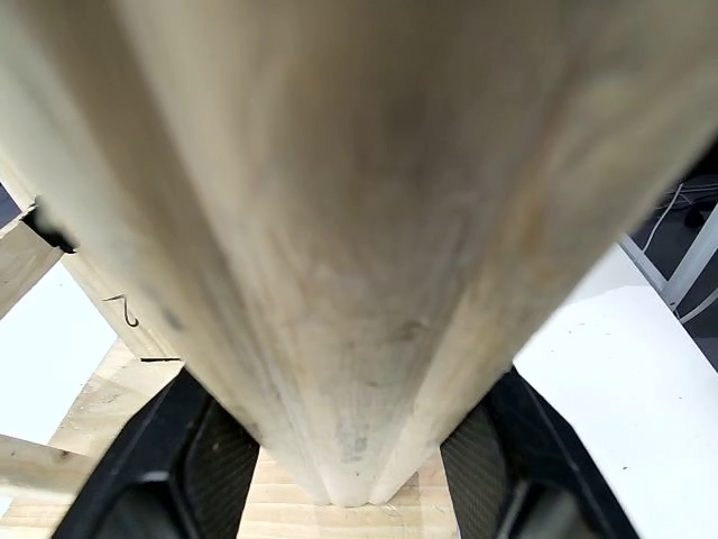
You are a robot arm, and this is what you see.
Q1. At what distance from the camera does the surface at (x=692, y=457) appear?
A1. 18.4 centimeters.

Q2. Depth-wise, which is further back, the surface at (x=154, y=340) or the surface at (x=101, y=26)?
A2. The surface at (x=154, y=340).

Q3. Which is closer: the surface at (x=22, y=408), the surface at (x=183, y=394)?
A3. The surface at (x=183, y=394).

Q4. Please determine how far apart the surface at (x=692, y=457) and the surface at (x=101, y=26) are.
A4. 28.2 centimeters.

Q5. What depth would a depth sensor at the camera report for the surface at (x=109, y=345)?
A5. 26.8 centimeters.

Q6. distance from camera to the surface at (x=128, y=343)?
A6. 23.9 centimeters.

